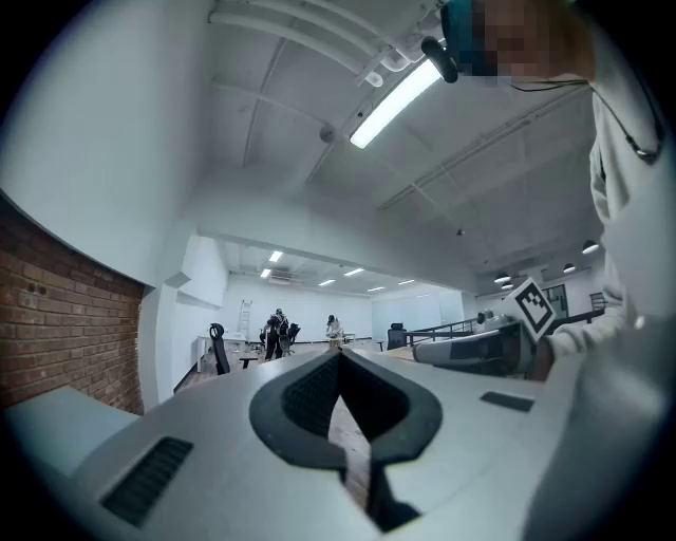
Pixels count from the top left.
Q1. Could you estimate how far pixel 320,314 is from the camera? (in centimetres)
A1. 665.2 centimetres.

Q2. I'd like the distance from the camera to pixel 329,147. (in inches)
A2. 68.3 inches.

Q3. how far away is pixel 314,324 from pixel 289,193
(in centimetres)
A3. 541.4 centimetres.

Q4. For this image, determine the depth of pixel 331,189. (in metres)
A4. 2.655 metres.

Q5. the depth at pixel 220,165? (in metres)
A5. 1.698 metres.

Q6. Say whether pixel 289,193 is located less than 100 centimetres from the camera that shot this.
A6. No.

